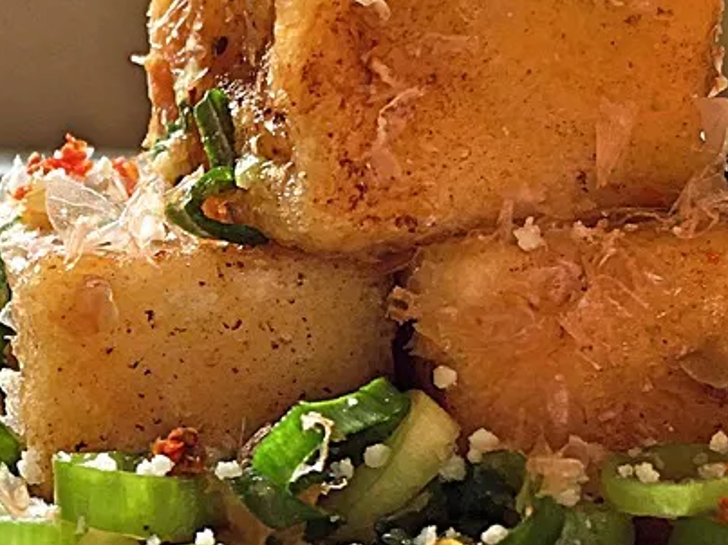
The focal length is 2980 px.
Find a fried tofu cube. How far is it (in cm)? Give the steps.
Position in the image: (445, 71)
Edges: (152, 82), (716, 65)
Span in pixels = √((716 − 152)² + (82 − 65)²) = 564 px
True span ≈ 4.1 cm
Depth = focal length × true span ÷ span in pixels = 2980 × 4.1 ÷ 564 = 21.7 cm
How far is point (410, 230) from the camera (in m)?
0.22
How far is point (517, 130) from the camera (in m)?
0.22
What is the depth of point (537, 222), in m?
0.22
